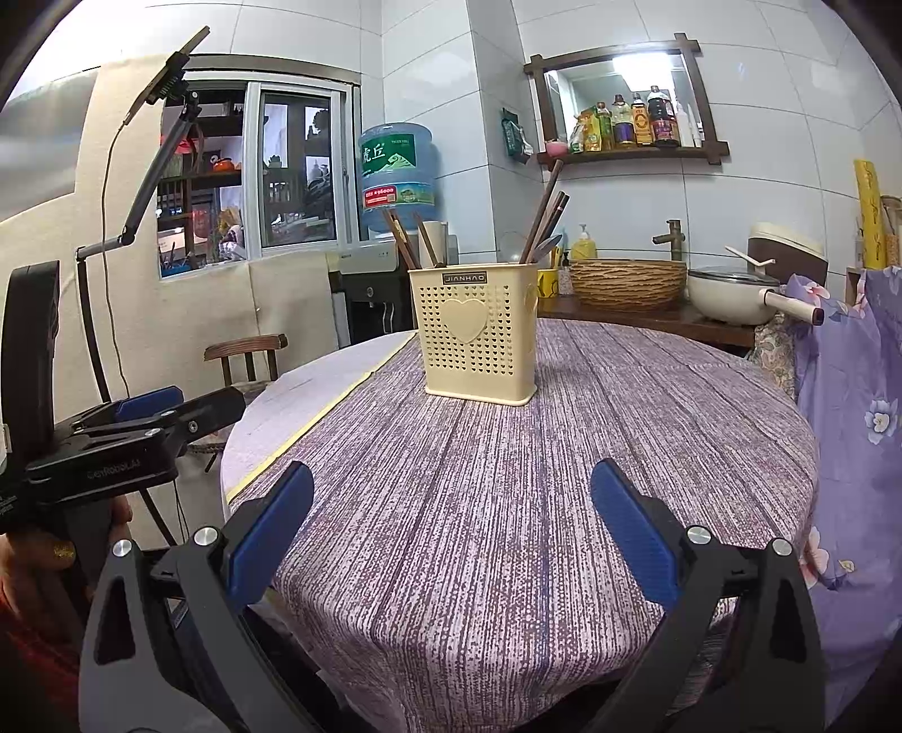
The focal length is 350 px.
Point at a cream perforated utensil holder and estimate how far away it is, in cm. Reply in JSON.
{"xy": [474, 311], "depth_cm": 37.0}
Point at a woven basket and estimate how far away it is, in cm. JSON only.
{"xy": [606, 283], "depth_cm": 86.0}
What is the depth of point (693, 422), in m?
0.292
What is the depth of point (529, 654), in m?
0.115
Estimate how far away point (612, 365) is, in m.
0.476
